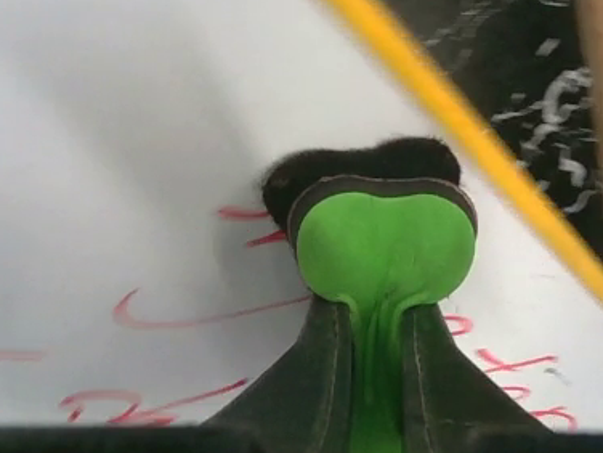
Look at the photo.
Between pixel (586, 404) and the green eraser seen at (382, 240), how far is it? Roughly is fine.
approx. 0.12 metres
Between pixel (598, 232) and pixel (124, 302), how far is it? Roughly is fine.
approx. 0.26 metres
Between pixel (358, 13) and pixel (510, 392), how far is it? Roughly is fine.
approx. 0.13 metres
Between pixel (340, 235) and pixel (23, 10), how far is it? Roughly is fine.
approx. 0.06 metres
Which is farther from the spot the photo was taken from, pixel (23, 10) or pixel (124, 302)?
pixel (124, 302)
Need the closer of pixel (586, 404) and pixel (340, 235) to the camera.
pixel (340, 235)
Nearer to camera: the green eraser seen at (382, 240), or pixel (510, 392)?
the green eraser seen at (382, 240)
